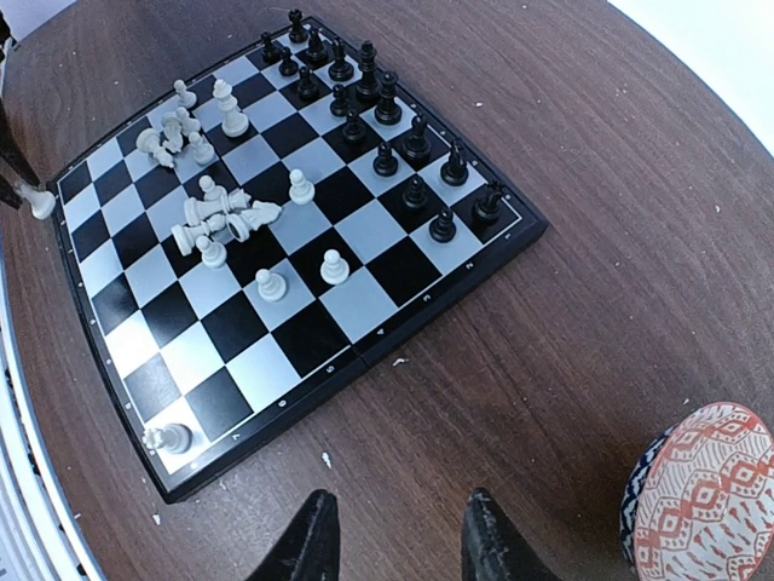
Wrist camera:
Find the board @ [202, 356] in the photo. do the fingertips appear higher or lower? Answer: The fingertips are lower in the photo.
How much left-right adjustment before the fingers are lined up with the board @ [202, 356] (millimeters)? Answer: About 109 millimetres left, I think.
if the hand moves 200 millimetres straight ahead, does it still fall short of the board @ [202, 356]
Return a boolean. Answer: False
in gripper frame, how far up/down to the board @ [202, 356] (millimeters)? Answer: You'd move 34 millimetres down.
